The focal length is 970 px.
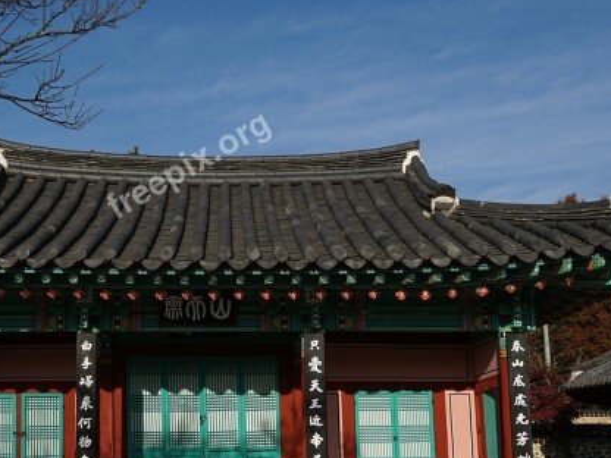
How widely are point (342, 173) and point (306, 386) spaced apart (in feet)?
16.9

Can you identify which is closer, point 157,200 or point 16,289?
point 16,289

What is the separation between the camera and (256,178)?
17.0m

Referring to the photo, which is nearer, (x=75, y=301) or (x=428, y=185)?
(x=75, y=301)

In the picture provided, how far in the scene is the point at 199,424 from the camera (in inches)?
564

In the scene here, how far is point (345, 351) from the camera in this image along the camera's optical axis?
14.9 m

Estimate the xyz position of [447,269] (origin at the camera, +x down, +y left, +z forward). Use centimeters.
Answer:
(50, -176, 1232)

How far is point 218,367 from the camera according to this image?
47.5 feet

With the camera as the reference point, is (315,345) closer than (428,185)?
Yes

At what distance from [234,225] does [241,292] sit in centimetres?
176

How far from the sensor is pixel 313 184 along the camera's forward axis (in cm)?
1698

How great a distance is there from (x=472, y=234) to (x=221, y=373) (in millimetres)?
4219

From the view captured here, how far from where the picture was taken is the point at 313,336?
1323cm

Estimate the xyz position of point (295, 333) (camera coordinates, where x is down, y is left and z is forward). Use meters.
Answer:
(1.49, 0.14, 13.91)

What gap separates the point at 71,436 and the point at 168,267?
389 centimetres

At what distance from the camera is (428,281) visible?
12.5 metres

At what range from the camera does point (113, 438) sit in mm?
13931

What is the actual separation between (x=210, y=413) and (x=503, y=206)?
5.23m

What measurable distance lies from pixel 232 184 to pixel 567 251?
6611 mm

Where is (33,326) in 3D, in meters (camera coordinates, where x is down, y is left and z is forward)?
(1.34, 3.73, 13.12)

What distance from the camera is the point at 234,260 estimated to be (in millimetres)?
12012
